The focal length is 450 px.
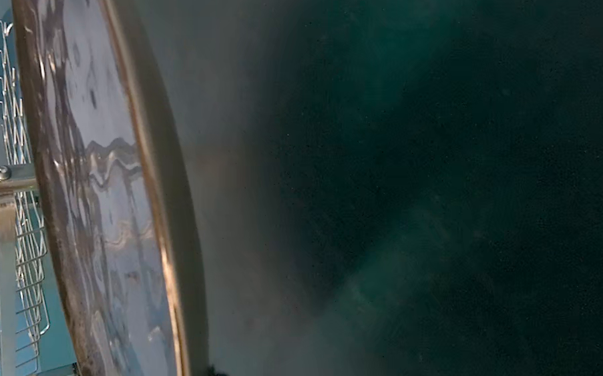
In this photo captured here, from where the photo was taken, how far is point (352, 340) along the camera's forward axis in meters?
0.147

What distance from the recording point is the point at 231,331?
7.92 inches

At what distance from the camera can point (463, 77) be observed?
0.109 meters

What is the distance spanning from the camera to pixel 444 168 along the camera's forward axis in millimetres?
116

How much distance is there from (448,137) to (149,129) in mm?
69

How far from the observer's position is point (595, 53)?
93mm

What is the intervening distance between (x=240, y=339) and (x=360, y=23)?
0.426 ft

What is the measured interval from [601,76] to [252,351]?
145 mm

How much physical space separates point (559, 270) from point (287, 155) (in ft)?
0.259

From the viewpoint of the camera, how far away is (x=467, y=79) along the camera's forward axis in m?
0.109

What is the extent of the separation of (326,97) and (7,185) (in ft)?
0.657

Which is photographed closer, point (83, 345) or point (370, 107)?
point (370, 107)

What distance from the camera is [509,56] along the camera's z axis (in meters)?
0.102

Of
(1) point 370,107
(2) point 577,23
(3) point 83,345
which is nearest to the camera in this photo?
(2) point 577,23

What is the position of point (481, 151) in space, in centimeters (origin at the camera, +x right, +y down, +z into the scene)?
(3.5, -0.8, 10.9)

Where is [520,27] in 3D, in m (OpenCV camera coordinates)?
(0.040, -0.029, 0.100)

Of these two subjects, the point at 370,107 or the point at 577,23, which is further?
the point at 370,107

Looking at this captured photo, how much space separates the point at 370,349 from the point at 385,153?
0.054m

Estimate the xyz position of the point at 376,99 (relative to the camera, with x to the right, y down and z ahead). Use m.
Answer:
(0.018, -0.022, 0.127)

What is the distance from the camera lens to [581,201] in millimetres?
98

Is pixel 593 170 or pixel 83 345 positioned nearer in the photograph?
pixel 593 170

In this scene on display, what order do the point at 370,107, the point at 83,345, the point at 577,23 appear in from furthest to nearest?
the point at 83,345, the point at 370,107, the point at 577,23

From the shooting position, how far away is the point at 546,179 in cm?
10.1
